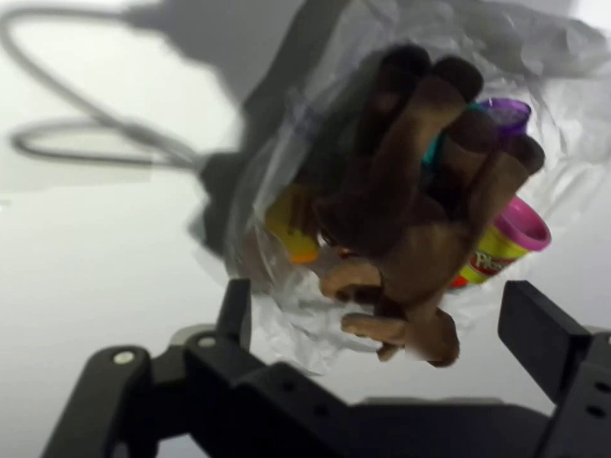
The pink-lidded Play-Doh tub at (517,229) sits 0.320 m from the camera.
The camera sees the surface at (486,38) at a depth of 0.307 m.
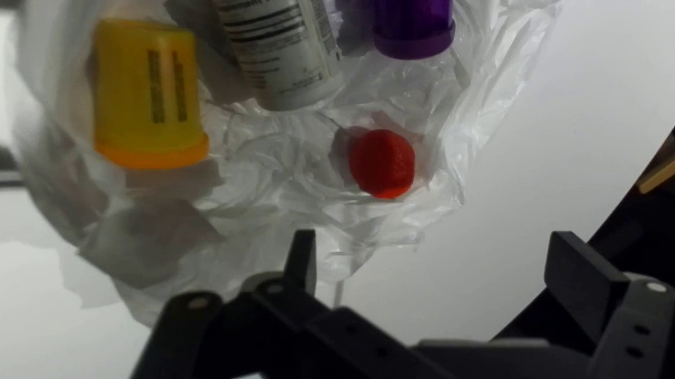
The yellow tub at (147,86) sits 0.180 m from the camera.
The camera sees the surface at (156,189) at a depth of 0.223 m.
